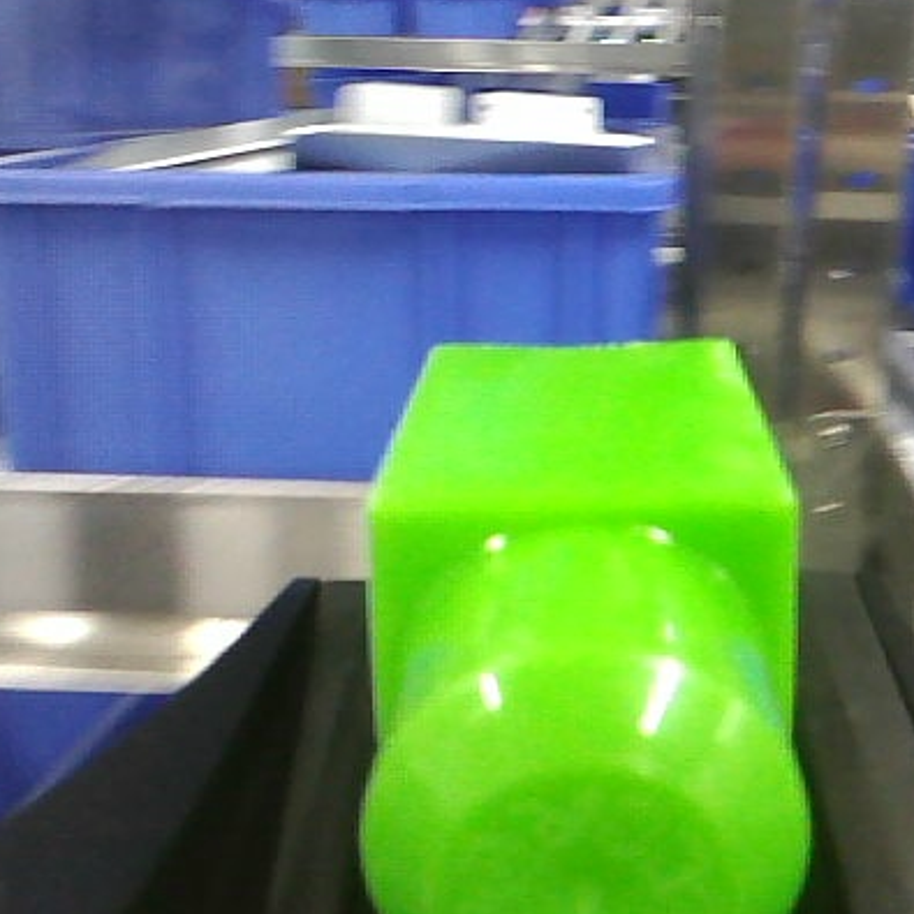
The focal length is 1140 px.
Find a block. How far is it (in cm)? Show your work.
Location: (579, 494)
Endpoints: (371, 636), (797, 636)
Size in the image = 797 - 371 = 426 px
Physical size ≈ 3.4 cm
Distance = focal length · physical size / size in the image = 1140 · 3.4 / 426 = 9.1 cm
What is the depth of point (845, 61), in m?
0.58
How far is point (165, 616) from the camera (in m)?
0.56
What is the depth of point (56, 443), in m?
0.58
